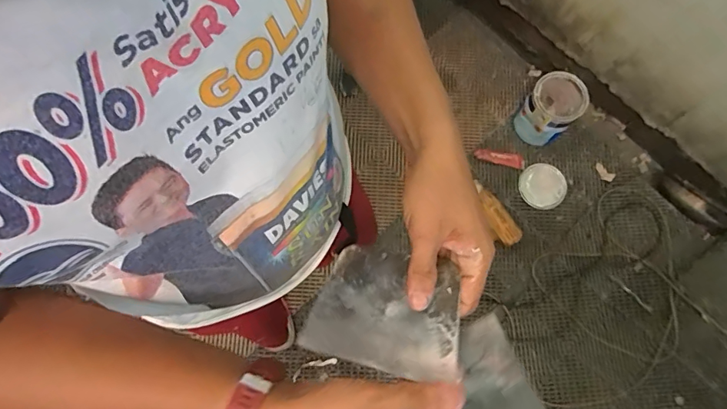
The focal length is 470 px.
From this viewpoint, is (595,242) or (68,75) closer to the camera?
(68,75)

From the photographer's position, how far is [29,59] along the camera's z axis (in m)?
0.191

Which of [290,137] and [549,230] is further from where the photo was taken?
[549,230]

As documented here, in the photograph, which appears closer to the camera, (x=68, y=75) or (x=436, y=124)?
(x=68, y=75)

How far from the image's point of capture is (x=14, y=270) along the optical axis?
0.254 meters

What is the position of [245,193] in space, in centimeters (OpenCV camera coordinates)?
(-8.9, -0.8, 35.5)

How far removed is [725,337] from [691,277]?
198mm

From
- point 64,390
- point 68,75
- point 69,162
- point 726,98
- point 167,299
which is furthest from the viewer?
point 726,98

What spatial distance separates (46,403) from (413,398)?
0.842ft

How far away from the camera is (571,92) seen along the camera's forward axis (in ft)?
4.922

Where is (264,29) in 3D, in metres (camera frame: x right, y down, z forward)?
(-0.056, -0.100, 0.267)

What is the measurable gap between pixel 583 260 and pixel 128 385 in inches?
57.93

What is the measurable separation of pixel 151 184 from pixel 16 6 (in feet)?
0.386

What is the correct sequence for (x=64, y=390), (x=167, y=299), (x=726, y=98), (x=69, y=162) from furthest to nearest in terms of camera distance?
(x=726, y=98) > (x=167, y=299) > (x=64, y=390) > (x=69, y=162)

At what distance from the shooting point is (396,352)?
381 mm

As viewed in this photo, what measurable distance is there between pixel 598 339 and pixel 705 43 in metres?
0.930

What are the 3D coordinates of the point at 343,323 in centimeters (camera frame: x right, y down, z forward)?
(-1.8, 10.4, 41.1)

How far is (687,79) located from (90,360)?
66.65 inches

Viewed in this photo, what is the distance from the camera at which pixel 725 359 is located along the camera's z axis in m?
1.432

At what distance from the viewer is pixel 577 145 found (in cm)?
160.4

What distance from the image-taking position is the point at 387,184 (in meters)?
1.567

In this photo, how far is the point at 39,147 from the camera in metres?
0.214

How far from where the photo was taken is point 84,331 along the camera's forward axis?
1.162 ft
